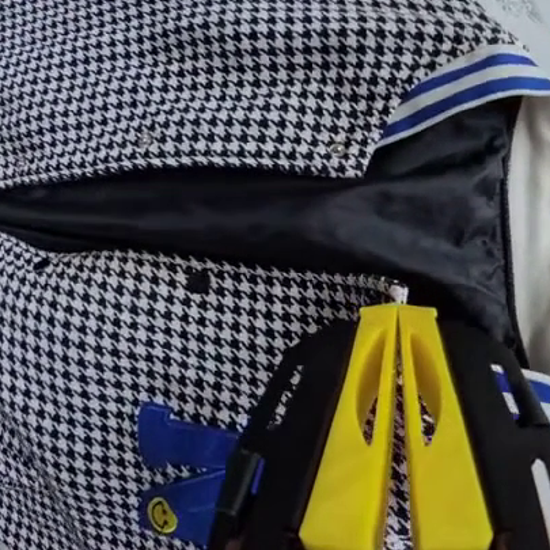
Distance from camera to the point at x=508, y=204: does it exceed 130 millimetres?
yes
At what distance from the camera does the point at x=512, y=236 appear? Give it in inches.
8.5 inches
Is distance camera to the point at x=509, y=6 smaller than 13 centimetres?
no
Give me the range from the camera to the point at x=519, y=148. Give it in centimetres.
21.4 centimetres
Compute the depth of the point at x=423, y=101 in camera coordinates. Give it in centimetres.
20.4 centimetres
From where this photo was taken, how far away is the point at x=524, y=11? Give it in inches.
9.1 inches
